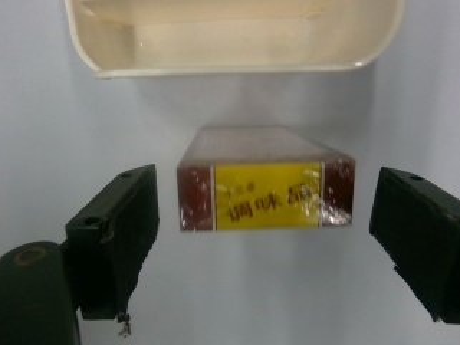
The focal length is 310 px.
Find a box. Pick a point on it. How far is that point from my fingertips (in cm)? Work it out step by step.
Where the fingertips would meet: pixel (258, 190), depth ≈ 11.2 cm
Box: pixel (262, 180), depth ≈ 10.2 cm
Forward = object depth - fingertip depth = 10.2 - 11.2 = -1.0 cm
Right of the fingertips ≈ 0.0 cm
Down from the fingertips ≈ -0.4 cm
Total distance = √(forward² + right² + down²) = √((-1.0)² + 0.0² + (-0.4)²) = 1.1 cm
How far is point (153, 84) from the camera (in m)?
0.210
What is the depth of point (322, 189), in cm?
10.2
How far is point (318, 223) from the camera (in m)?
0.105
